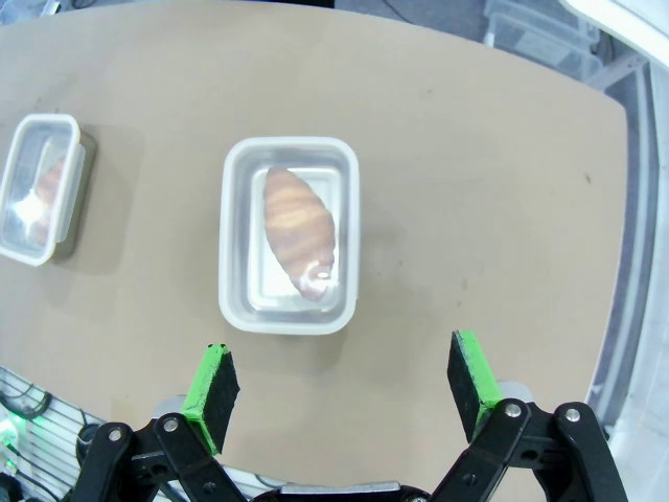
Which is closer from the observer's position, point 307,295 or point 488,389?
point 488,389

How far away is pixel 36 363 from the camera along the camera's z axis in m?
0.420

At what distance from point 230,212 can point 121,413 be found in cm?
30.7

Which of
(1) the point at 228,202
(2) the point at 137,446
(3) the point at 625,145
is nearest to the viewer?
(2) the point at 137,446

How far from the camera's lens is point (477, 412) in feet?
0.321

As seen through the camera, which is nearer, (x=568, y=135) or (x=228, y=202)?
(x=228, y=202)

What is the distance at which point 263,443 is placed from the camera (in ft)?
1.364

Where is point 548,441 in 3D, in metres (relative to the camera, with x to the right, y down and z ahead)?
(0.056, 0.048, 0.081)

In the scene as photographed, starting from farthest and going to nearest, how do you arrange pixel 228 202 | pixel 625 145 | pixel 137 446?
pixel 625 145 > pixel 228 202 > pixel 137 446

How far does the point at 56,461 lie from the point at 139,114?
709 mm

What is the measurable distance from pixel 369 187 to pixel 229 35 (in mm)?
274

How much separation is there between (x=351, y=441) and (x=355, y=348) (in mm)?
116

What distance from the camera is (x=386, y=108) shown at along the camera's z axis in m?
0.417

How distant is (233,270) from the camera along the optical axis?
1.265 feet

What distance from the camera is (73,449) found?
560 mm

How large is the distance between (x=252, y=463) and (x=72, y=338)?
292mm

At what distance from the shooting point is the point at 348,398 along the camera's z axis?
16.35 inches

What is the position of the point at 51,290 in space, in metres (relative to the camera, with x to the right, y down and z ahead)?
(-0.392, 0.043, 0.421)

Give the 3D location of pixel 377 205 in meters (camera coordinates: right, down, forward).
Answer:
(0.047, -0.059, 0.417)

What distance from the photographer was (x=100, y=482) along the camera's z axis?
67 mm

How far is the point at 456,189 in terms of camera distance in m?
0.416

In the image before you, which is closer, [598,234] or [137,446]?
[137,446]

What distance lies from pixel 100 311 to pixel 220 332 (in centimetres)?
16.9
